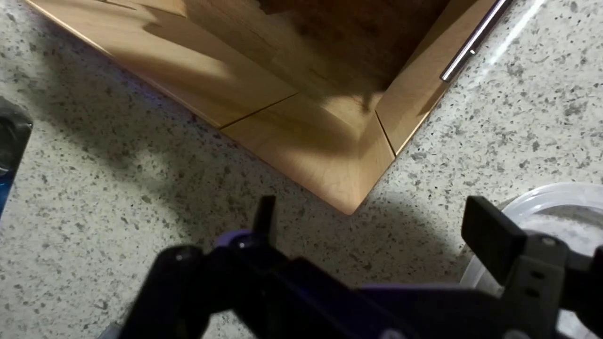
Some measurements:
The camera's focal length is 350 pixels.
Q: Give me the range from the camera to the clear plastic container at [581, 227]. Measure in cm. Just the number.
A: 31.2
